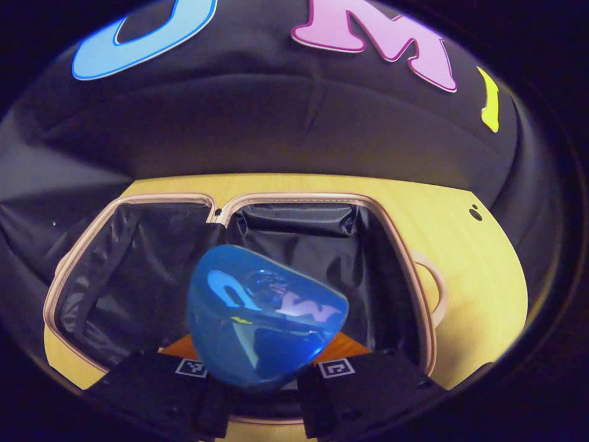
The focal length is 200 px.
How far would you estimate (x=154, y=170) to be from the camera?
0.380 m

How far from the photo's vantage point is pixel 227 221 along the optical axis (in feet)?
0.815

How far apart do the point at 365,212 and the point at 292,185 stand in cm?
19.4

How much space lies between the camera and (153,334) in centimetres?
13.3

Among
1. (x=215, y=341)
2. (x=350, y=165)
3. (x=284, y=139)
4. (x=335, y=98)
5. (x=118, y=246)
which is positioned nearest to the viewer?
(x=215, y=341)

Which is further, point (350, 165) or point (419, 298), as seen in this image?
point (350, 165)

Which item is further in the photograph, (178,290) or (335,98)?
(335,98)

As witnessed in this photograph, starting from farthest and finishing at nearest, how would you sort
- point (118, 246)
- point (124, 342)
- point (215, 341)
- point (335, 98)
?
1. point (335, 98)
2. point (118, 246)
3. point (124, 342)
4. point (215, 341)

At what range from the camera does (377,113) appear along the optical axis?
300mm

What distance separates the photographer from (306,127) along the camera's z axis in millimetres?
331

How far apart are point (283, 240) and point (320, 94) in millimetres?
285

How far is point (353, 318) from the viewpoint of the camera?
199 millimetres

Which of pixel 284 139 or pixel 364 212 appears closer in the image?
pixel 364 212

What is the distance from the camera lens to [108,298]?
14.6 centimetres

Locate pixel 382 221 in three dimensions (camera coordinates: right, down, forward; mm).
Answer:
(121, 1, 251)

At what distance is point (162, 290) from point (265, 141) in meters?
0.336

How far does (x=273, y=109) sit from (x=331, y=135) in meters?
0.126

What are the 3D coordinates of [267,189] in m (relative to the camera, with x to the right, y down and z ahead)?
(-0.056, -0.076, 0.413)

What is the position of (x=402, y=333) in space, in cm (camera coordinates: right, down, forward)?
(11.9, 12.9, 15.1)

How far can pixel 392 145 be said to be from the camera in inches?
14.53

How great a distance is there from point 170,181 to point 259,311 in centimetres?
47.9

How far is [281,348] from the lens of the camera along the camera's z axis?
0.207 feet

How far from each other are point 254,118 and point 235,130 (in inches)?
1.84
